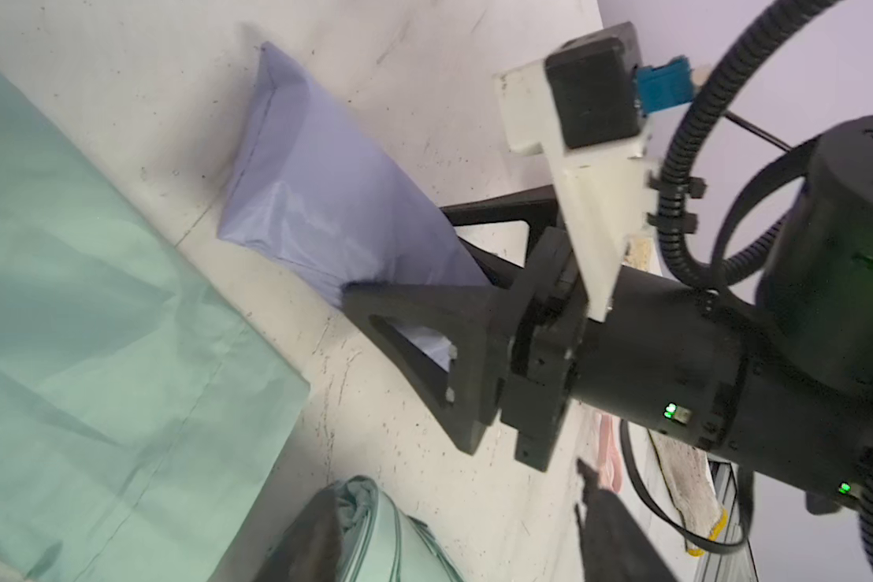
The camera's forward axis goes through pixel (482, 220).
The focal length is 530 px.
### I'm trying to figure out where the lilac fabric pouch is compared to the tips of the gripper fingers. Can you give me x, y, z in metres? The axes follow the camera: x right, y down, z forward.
-0.055, -0.054, 0.101

